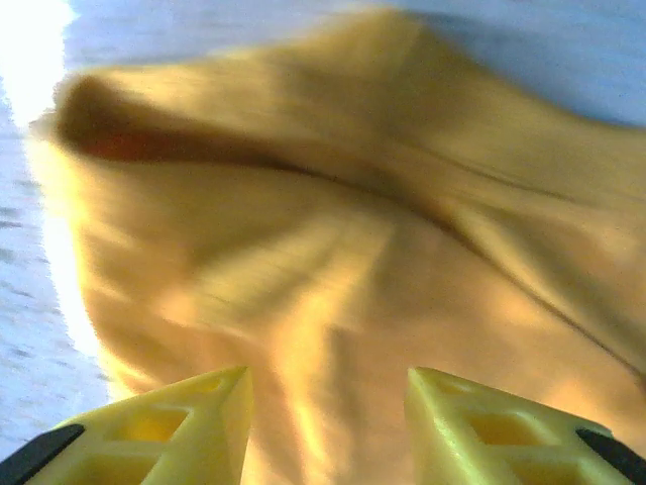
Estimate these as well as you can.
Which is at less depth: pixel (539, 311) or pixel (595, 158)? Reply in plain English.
Pixel (595, 158) is nearer the lens.

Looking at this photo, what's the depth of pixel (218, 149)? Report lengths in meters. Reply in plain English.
0.087 metres, roughly.

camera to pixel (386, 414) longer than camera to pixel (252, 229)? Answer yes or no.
yes

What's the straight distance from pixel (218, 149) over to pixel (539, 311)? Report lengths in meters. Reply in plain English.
Approximately 0.113 metres.

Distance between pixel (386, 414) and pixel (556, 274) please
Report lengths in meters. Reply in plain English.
Around 0.077 metres.

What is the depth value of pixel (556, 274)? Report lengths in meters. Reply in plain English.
It's roughly 0.123 metres from the lens.

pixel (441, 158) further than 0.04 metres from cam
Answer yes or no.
yes

